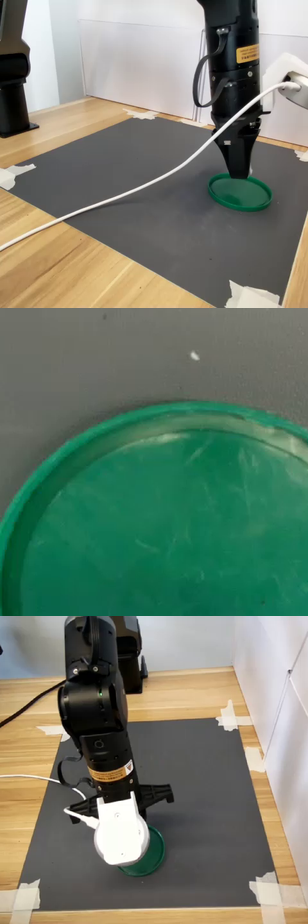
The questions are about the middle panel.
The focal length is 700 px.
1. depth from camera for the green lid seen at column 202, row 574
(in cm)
15.1 cm or so.
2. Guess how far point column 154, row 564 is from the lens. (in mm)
152 mm from the camera.
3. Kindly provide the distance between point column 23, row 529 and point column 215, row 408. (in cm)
Close to 4.9 cm.
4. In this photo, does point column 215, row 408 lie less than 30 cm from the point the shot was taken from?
yes
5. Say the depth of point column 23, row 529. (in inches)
Maybe 6.0 in.
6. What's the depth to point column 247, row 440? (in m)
Point column 247, row 440 sits about 0.143 m away.
